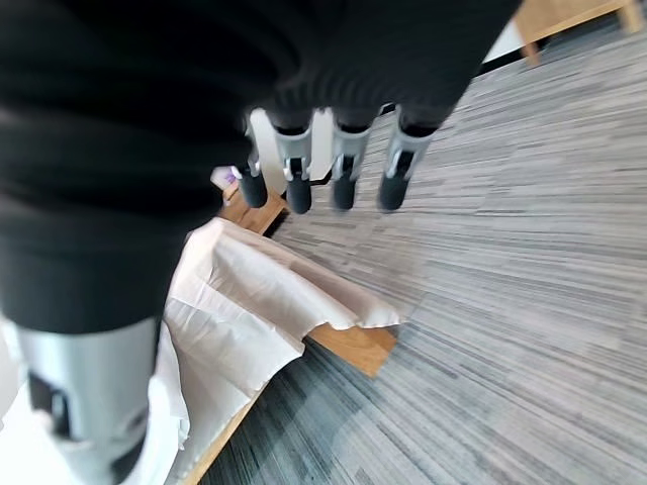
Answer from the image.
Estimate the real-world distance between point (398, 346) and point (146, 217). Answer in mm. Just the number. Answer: 829
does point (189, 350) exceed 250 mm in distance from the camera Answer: yes
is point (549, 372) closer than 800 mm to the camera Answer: yes
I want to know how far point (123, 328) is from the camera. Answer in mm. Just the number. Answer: 64
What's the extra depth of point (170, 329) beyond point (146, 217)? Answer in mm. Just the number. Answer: 543
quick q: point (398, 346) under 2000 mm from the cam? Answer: yes
